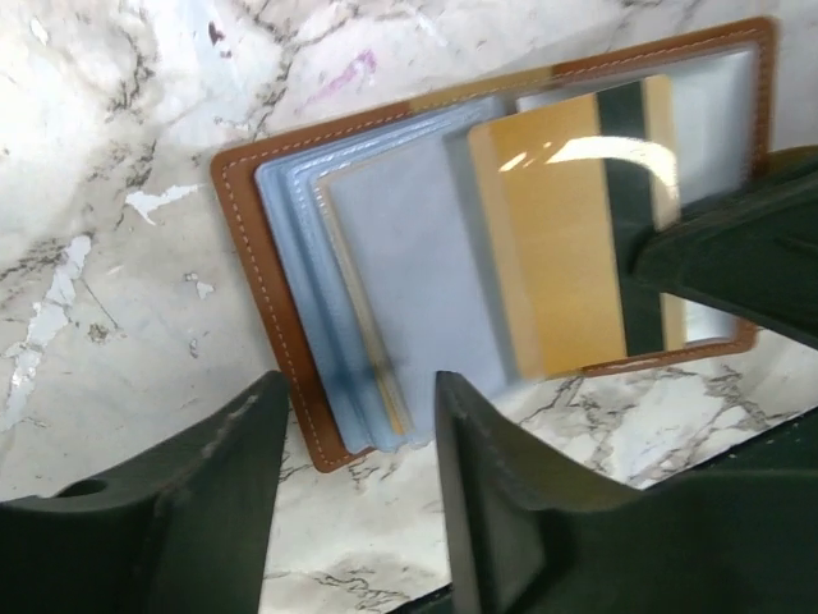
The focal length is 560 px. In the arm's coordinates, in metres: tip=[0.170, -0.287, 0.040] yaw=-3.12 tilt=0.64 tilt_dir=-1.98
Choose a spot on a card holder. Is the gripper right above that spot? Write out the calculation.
Card holder: pixel (626, 64)
Where the gripper would land: (347, 359)
Error right in the picture ~ 0.079 m
Error up in the picture ~ 0.082 m
Picture right, in the arm's axes = (cos(yaw), sin(yaw)) = (cos(-3.12), sin(-3.12)) = (-1.000, -0.022)
Picture up, in the arm's axes = (-sin(yaw), cos(yaw)) = (0.022, -1.000)
Move = error right * picture right + error up * picture up = 0.079 * (-1.000, -0.022) + 0.082 * (0.022, -1.000) = (-0.077, -0.084) m
Goal = tip + move = (0.170, -0.287) + (-0.077, -0.084) = (0.093, -0.371) m
Distance to move = sqrt((-0.077)**2 + (-0.084)**2) = 0.114 m
Lined up (within 0.02 m)? 0.114 >= 0.02, so no
